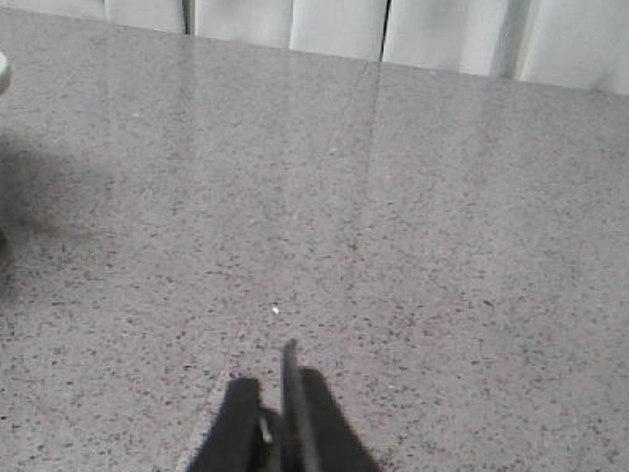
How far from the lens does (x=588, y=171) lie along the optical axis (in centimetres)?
58.8

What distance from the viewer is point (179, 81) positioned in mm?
672

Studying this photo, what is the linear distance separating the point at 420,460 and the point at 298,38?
0.514 meters

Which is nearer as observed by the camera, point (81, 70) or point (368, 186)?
point (368, 186)

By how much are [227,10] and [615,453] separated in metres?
0.563

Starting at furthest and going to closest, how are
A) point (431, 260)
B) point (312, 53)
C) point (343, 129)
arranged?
point (312, 53)
point (343, 129)
point (431, 260)

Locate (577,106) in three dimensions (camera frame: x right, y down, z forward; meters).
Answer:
(0.226, -0.112, 0.693)

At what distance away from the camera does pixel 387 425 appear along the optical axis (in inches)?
14.06

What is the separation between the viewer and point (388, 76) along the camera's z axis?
72.1 centimetres

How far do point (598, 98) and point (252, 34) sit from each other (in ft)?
1.079

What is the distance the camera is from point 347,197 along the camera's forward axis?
529 millimetres

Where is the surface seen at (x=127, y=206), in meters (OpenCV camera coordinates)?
(-0.120, -0.019, 0.493)

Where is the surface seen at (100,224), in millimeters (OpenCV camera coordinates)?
(-132, -7, 474)

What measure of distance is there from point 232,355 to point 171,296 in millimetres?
56

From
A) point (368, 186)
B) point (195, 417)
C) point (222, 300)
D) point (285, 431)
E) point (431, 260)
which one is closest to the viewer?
point (285, 431)

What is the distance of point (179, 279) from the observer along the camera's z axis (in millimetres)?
433

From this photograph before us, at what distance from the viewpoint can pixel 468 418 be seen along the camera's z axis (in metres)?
0.366

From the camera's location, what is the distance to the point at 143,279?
0.430 metres

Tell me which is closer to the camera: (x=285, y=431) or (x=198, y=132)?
(x=285, y=431)

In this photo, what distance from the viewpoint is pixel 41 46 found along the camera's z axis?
0.714 meters

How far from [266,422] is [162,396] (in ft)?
0.886

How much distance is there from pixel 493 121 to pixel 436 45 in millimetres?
126

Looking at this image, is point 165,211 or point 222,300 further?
point 165,211
